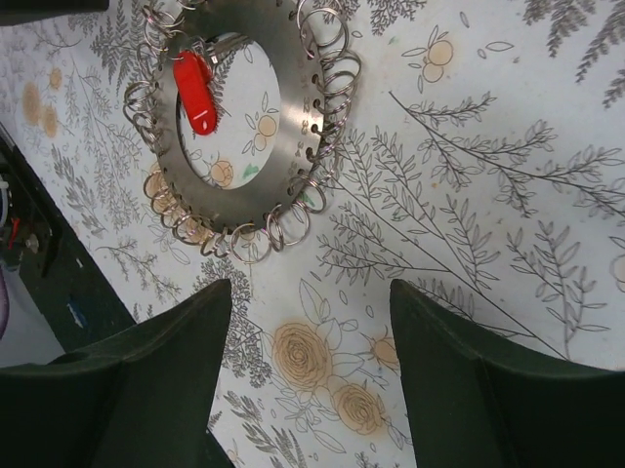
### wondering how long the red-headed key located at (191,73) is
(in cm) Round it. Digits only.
5

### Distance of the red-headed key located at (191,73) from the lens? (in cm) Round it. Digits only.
23

